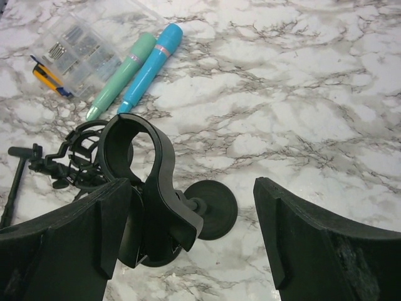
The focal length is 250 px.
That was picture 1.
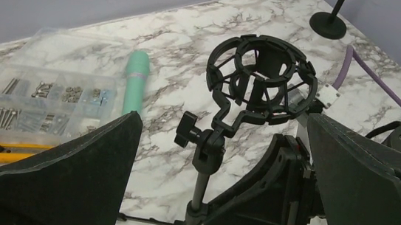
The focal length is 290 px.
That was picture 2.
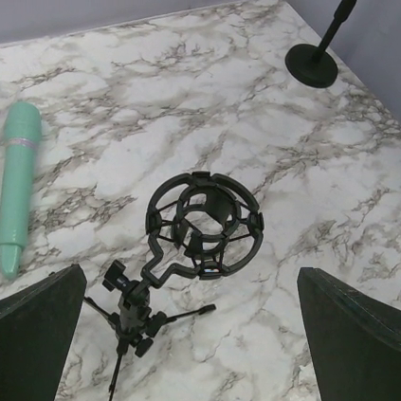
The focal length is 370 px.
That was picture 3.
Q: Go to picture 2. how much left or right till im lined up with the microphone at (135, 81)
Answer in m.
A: 0.187 m left.
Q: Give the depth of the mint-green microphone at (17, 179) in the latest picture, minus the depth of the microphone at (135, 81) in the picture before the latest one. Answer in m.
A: -0.100 m.
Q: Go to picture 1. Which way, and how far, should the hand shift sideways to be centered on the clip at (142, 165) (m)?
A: 0.115 m left.
